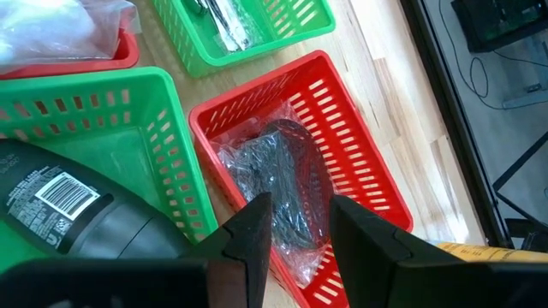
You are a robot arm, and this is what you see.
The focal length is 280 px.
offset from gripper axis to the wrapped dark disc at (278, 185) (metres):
left 0.007; down 0.024
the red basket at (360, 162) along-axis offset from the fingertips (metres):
0.107
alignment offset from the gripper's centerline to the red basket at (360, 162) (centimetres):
right 5.8; down 2.6
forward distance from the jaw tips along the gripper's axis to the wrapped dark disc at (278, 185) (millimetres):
64
